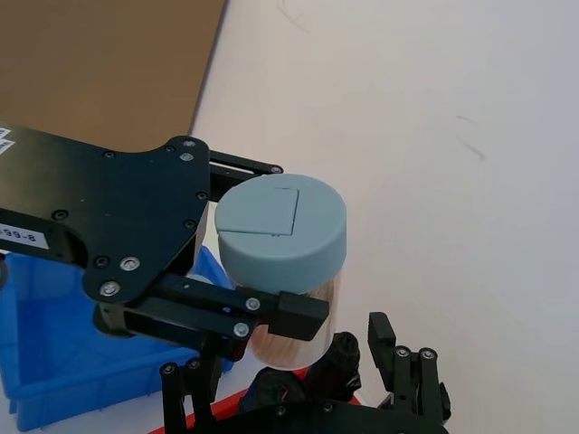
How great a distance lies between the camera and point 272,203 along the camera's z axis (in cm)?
13.9

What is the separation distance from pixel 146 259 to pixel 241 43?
2.108 ft

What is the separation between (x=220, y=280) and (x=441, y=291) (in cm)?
27.4

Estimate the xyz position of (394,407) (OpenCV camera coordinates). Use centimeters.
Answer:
(3.7, 6.6, 12.2)

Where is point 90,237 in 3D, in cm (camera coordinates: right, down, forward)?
(-6.7, 0.7, 12.1)

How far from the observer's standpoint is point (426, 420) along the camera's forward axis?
0.11 meters

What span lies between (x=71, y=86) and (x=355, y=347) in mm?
614

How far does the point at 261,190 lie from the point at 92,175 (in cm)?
6.6

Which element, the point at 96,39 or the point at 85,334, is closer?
the point at 85,334

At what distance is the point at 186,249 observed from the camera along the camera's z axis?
0.13 meters

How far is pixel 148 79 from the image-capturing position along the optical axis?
66.4 cm

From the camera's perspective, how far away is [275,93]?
60.1 cm

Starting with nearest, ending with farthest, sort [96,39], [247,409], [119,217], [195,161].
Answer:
[119,217], [195,161], [247,409], [96,39]

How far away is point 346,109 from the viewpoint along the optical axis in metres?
0.50

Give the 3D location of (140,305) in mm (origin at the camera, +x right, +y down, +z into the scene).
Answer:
(-47, 28, 114)

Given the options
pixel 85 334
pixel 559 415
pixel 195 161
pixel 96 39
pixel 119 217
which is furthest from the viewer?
pixel 96 39

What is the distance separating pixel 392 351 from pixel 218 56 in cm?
71.8

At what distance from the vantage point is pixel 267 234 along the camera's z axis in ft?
0.42

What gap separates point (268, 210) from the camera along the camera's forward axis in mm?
136

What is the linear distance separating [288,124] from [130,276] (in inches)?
19.68

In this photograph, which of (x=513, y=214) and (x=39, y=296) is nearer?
(x=513, y=214)

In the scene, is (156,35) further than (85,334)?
Yes

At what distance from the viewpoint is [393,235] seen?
448 millimetres
